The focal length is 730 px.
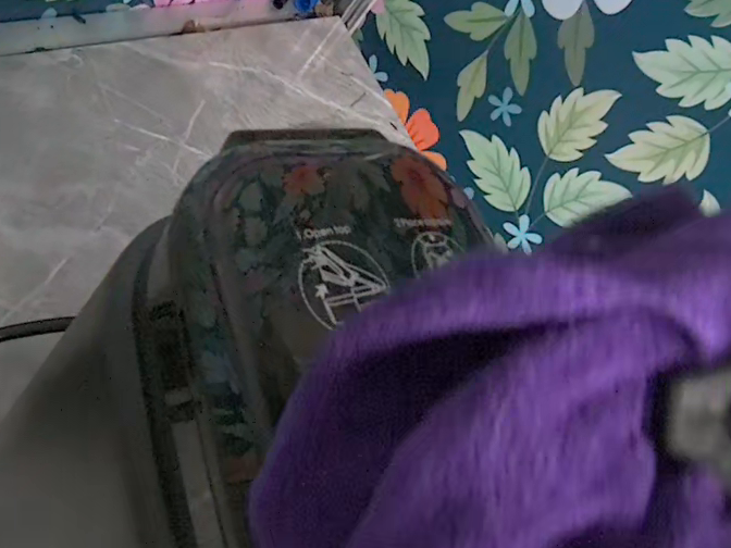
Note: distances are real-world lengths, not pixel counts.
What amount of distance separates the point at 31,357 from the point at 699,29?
0.459m

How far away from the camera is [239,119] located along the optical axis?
510mm

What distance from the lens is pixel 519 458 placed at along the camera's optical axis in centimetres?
11.2

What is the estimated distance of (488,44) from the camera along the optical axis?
0.606 meters

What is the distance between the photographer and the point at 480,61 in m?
0.616

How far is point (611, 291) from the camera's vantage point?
120mm

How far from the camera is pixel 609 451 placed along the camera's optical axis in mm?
119

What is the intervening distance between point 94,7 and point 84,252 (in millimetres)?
182

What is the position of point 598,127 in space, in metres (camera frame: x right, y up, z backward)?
(0.176, 0.104, -0.569)

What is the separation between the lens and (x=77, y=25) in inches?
18.42

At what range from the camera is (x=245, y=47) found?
53.8 cm

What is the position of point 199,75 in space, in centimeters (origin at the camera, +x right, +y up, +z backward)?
(-11.7, 12.9, -50.3)

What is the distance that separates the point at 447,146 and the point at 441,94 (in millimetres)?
43

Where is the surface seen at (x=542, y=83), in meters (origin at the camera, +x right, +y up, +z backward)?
(0.137, 0.141, -0.587)

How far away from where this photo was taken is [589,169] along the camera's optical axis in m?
0.585
